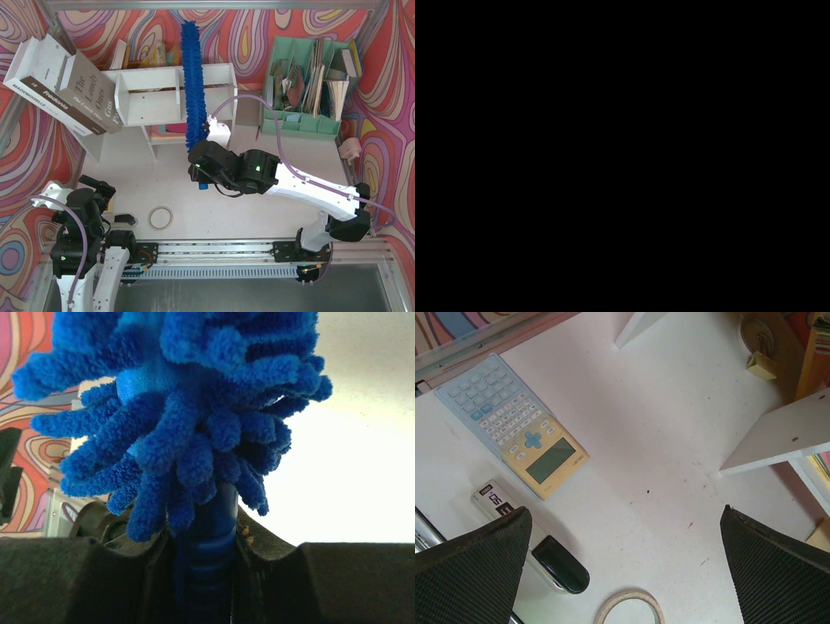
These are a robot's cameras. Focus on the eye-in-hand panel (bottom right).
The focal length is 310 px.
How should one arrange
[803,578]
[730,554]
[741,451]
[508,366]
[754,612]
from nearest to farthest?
[803,578], [754,612], [730,554], [508,366], [741,451]

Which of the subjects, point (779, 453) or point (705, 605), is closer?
point (779, 453)

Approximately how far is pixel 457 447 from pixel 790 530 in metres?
0.515

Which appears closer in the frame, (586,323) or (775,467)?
(586,323)

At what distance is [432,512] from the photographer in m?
0.309

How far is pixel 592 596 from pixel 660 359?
1.140ft

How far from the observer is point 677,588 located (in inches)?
15.88

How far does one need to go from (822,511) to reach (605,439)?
0.438m

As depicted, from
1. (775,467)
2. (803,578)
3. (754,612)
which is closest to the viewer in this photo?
(803,578)

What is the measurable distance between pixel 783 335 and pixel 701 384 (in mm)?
258

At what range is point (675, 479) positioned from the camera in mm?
436

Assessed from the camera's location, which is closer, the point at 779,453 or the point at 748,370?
the point at 779,453

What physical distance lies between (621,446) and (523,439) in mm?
129

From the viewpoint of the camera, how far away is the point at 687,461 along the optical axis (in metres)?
0.451

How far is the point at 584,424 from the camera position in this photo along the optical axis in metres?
0.395

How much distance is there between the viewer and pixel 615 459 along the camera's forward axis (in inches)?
15.89

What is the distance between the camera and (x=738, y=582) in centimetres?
12.3

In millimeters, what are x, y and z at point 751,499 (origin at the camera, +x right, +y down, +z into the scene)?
(208, 52, 487)

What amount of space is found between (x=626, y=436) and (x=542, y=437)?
11.5cm

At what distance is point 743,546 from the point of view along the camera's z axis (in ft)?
0.388

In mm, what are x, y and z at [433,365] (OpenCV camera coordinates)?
(-232, -125, 379)

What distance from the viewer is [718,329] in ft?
1.743

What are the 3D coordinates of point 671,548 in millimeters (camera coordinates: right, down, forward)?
(66, 109, 411)
